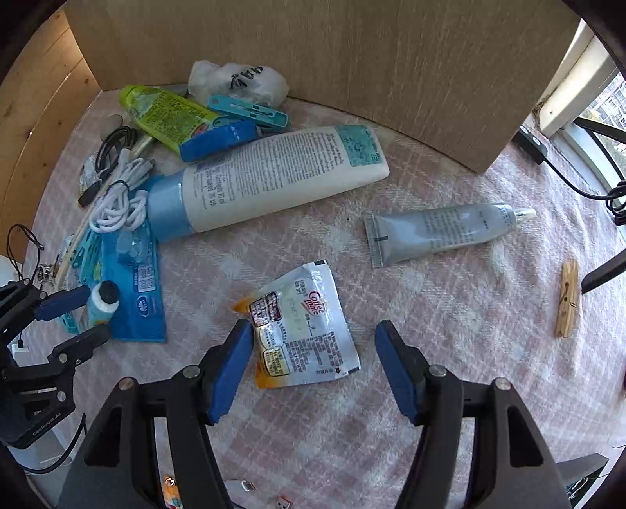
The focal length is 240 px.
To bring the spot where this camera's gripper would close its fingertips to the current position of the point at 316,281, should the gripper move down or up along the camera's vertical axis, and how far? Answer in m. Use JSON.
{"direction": "up", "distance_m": 0.026}

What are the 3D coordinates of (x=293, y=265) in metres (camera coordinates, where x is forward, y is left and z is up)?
(0.131, 0.011, -0.003)

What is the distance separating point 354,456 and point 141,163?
0.806 ft

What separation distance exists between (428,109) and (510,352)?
15.7cm

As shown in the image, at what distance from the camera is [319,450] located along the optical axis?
11.3 centimetres

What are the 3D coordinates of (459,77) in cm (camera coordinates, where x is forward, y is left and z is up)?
(7.7, -7.3, 9.2)

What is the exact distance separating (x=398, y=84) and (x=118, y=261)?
216 mm

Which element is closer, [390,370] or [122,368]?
[390,370]

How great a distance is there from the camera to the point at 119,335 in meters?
0.13

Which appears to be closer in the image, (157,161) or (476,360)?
(476,360)

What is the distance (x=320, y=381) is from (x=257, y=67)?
198 millimetres

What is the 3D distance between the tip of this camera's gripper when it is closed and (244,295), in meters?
0.04

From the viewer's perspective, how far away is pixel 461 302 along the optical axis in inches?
4.63

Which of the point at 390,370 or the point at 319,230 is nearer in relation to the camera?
the point at 390,370

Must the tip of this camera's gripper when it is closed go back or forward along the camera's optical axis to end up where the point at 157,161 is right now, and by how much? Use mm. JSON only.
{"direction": "forward", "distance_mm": 26}

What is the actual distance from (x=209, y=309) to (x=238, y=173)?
3.13 inches

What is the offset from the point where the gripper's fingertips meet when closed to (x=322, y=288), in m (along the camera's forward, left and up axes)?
(-0.008, -0.004, 0.023)

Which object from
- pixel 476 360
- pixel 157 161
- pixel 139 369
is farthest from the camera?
pixel 157 161

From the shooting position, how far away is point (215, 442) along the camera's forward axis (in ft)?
0.39

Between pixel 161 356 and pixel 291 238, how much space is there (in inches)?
4.73

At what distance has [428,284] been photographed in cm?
12.1

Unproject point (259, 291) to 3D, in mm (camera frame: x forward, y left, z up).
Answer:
(127, 29, -16)

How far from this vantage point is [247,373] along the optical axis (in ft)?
0.41

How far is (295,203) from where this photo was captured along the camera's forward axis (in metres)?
0.12

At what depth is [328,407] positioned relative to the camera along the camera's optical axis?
11.7 centimetres

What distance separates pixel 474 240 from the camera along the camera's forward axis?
0.373 feet

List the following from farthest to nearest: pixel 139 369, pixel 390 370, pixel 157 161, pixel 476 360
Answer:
pixel 157 161 > pixel 139 369 > pixel 476 360 > pixel 390 370
